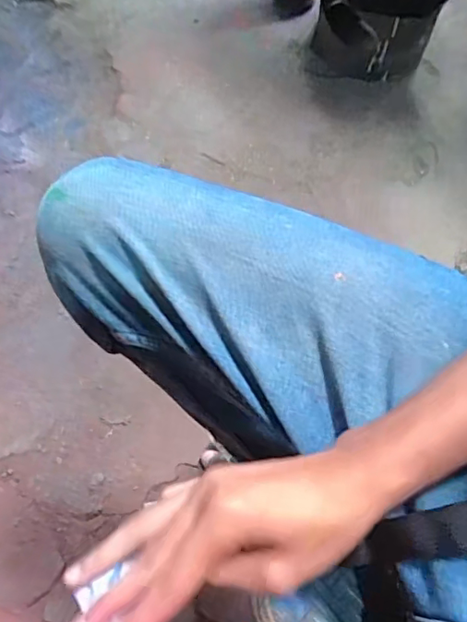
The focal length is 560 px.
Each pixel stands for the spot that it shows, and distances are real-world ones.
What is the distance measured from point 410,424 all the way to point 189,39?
125.8 cm

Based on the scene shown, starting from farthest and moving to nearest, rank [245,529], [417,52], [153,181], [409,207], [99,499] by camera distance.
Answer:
[417,52]
[409,207]
[99,499]
[153,181]
[245,529]

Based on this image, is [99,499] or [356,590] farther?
[99,499]

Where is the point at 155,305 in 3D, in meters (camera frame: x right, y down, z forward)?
(-0.048, -0.003, 0.349)

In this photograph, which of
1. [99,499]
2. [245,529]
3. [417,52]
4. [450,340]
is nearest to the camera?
[245,529]

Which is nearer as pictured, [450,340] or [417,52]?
[450,340]

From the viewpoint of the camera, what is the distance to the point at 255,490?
26.2 cm

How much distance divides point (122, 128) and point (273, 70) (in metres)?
0.36

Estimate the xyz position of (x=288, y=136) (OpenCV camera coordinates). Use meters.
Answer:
(0.111, -0.350, 1.176)

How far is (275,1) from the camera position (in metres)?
1.37

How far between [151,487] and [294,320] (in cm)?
66.8

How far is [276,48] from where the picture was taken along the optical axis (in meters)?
1.29

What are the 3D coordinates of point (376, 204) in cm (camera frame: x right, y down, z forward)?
(28.3, -20.7, 113.9)

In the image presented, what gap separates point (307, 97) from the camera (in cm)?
124.1

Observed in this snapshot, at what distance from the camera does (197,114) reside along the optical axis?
1208 millimetres

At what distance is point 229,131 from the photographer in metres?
1.18

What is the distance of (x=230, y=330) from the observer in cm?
34.3

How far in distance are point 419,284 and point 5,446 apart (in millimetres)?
807

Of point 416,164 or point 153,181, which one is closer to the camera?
point 153,181

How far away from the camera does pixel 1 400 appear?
0.96m

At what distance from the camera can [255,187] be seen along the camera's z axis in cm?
116.9

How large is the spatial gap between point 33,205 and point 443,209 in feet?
2.65

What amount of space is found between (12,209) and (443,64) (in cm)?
98.0
